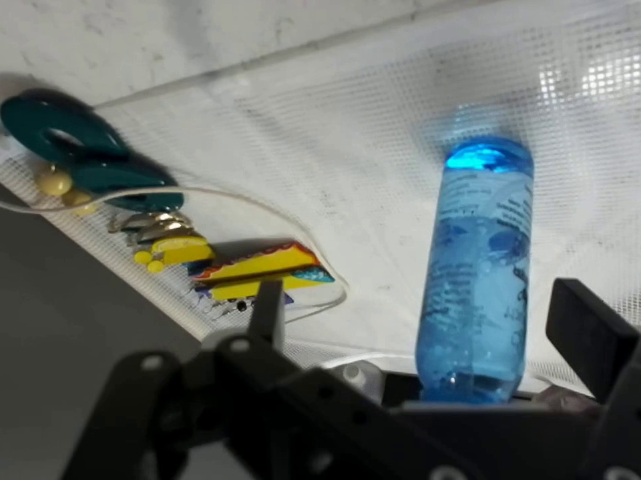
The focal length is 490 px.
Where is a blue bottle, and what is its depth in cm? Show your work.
Location: (479, 266)
Edges: (428, 266), (528, 272)
Size in pixels = sqrt((528 - 428)**2 + (272 - 266)**2) = 100 px
True size ~ 3.0 cm
Depth = focal length * true size / size in pixels = 490 * 3.0 / 100 = 14.7 cm
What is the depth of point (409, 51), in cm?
14.5
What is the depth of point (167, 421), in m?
0.096
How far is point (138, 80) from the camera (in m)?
0.188
